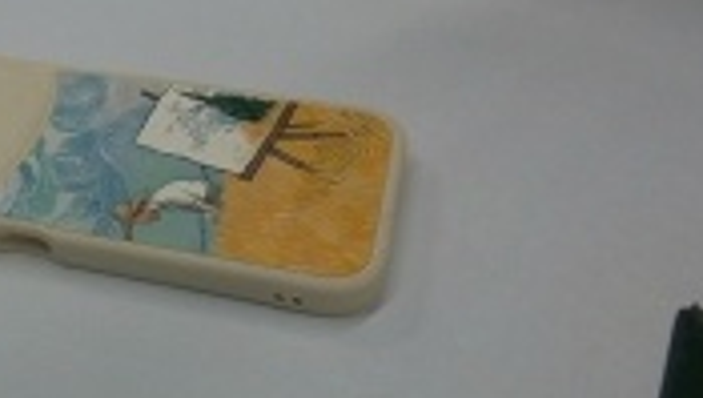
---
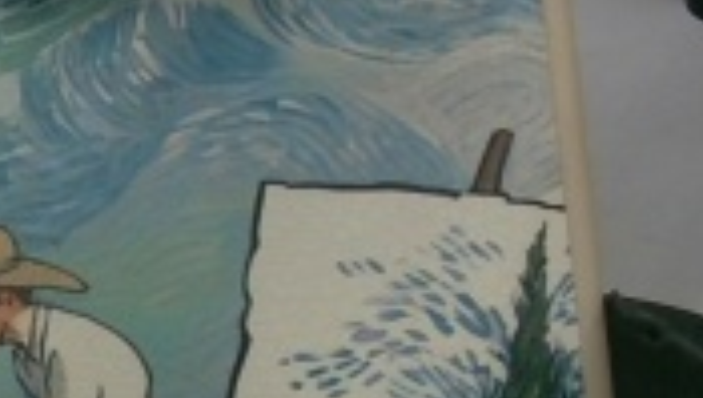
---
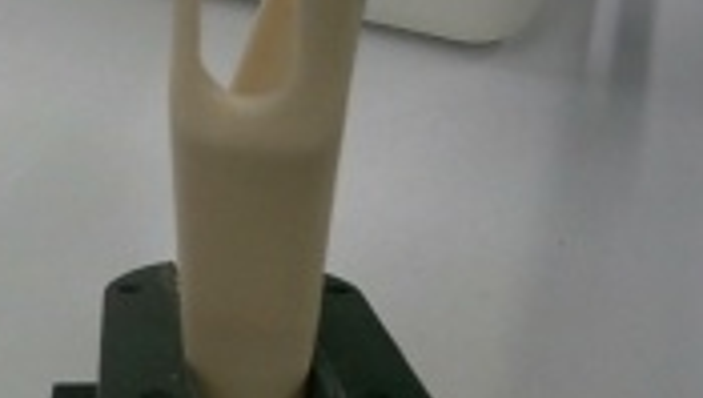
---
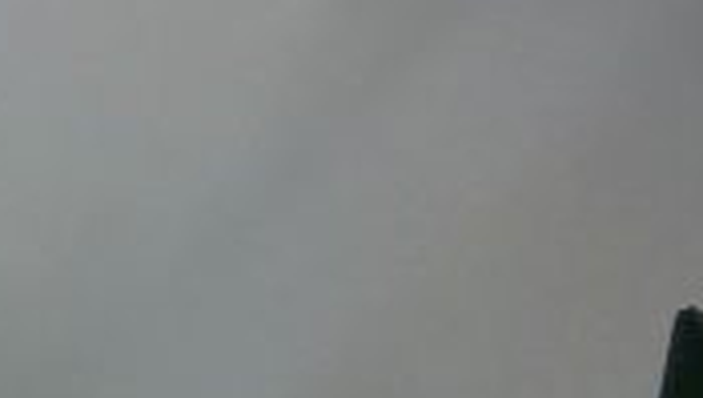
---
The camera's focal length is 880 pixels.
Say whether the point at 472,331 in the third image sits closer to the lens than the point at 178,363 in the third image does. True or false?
false
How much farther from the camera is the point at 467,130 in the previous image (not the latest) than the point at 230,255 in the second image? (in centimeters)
17.6
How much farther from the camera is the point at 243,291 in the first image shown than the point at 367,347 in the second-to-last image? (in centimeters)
14.1
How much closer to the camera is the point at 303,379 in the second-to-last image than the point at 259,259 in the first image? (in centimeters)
14.6
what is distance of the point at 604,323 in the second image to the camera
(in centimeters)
10.1
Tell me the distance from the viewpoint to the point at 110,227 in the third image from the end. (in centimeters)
9.5
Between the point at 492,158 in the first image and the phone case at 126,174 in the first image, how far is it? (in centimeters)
11.6
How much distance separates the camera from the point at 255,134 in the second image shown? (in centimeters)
10.2
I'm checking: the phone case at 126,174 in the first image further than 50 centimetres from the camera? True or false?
false
